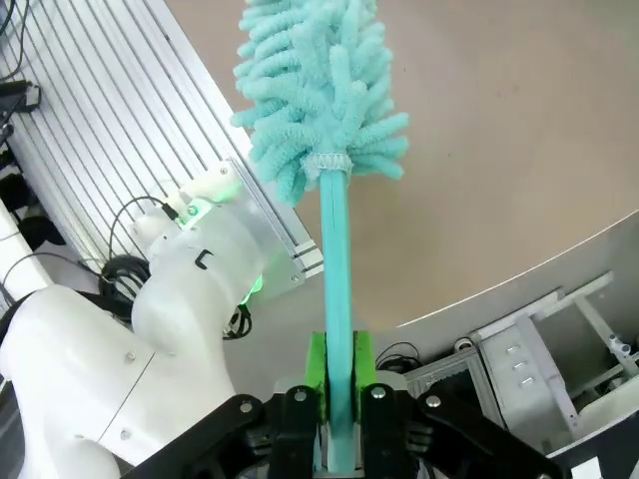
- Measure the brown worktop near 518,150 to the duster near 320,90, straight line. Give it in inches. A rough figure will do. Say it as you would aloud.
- Thirteen inches.
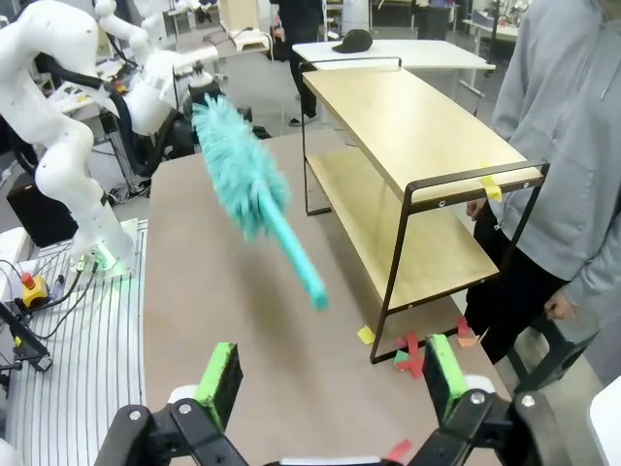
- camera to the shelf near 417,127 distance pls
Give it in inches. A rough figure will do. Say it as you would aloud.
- Seventeen inches.
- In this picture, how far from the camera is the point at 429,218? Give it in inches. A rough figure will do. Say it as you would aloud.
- Twenty-three inches.
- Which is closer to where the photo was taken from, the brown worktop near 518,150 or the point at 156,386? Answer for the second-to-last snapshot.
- The point at 156,386.
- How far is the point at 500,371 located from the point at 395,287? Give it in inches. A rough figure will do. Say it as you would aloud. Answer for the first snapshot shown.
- Forty-five inches.
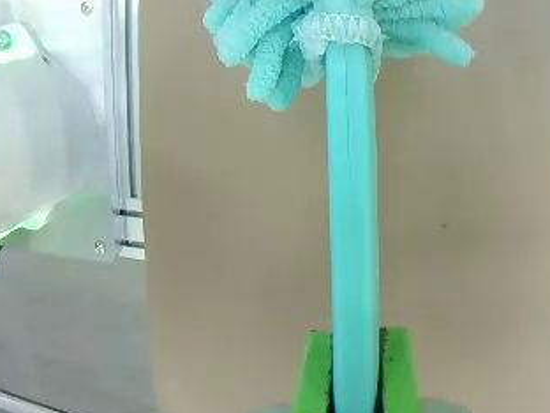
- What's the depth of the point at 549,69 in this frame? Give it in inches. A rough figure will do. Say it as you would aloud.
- Twelve inches.
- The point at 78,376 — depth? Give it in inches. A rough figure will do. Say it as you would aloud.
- Sixty-three inches.
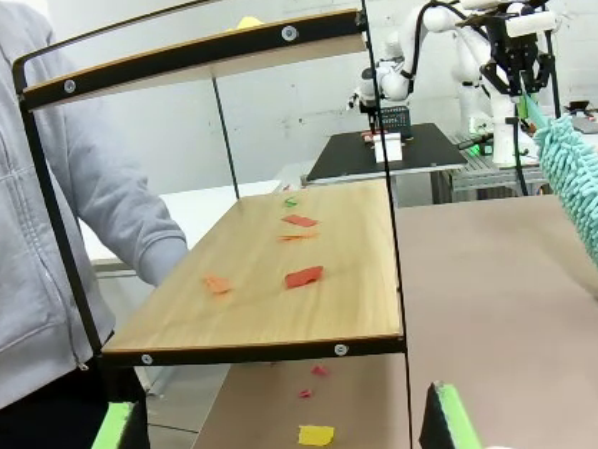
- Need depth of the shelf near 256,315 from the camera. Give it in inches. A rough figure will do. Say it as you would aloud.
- Fourteen inches.
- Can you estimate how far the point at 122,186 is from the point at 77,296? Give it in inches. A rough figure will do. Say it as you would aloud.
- Fourteen inches.
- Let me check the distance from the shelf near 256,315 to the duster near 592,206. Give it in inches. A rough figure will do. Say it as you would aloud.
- Nineteen inches.
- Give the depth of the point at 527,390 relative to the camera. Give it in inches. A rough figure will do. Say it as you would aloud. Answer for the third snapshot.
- Fifteen inches.
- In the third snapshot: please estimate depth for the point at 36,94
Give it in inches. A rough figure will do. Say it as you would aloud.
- Eighteen inches.
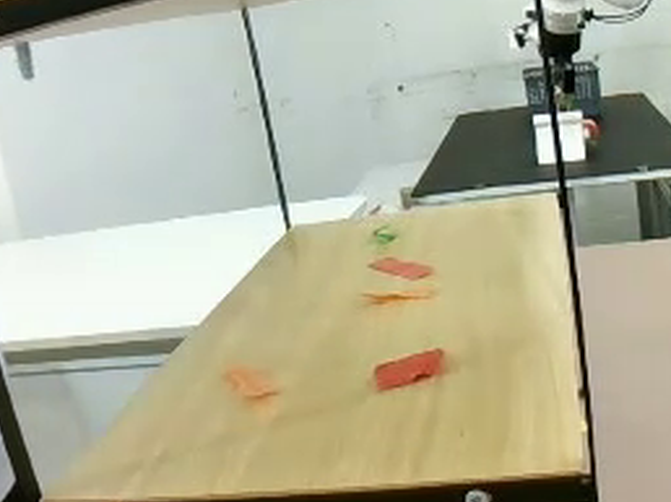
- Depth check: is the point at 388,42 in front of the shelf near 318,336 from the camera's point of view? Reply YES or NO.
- NO.
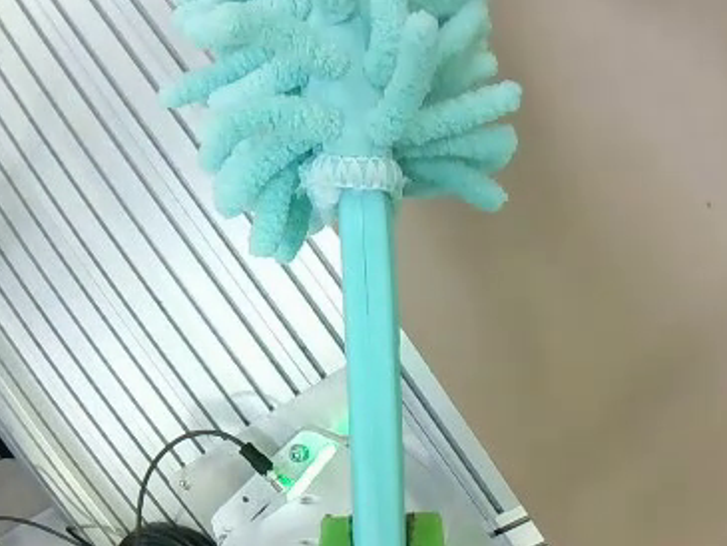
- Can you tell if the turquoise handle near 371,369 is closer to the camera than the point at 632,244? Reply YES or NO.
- YES.
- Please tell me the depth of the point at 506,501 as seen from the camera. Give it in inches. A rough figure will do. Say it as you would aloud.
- Twenty-two inches.
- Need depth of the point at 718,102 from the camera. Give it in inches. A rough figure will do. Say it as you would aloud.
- Thirteen inches.
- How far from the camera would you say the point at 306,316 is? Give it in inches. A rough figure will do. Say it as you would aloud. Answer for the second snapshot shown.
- Twenty-five inches.
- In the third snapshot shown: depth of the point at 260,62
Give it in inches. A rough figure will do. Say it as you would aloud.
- Five inches.
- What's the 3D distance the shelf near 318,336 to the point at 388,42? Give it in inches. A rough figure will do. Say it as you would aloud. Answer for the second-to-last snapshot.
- One hundred twenty-one inches.
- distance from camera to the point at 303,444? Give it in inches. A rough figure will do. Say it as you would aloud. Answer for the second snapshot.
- Nineteen inches.
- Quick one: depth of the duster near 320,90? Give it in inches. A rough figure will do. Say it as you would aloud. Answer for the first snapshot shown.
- Five inches.
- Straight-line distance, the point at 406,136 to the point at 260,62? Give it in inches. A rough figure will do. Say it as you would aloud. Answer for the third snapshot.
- Nine inches.
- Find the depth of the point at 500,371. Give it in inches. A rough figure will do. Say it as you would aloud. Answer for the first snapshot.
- Fifty inches.
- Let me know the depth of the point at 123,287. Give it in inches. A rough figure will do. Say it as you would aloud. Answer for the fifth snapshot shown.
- Fifty inches.
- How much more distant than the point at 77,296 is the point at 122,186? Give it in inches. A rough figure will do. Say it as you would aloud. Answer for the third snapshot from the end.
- Thirteen inches.
